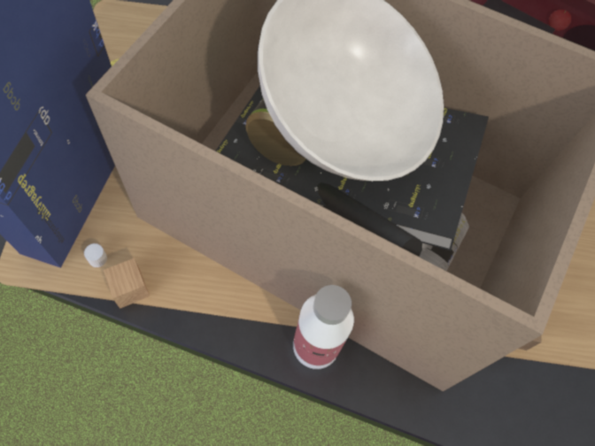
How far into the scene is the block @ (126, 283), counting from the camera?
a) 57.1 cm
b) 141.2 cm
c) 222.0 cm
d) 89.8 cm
a)
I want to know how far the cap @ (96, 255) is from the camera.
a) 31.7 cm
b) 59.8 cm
b)
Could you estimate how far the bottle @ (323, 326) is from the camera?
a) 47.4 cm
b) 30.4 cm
a)
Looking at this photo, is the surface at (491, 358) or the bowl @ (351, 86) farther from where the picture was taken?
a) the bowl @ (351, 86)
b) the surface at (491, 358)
a)
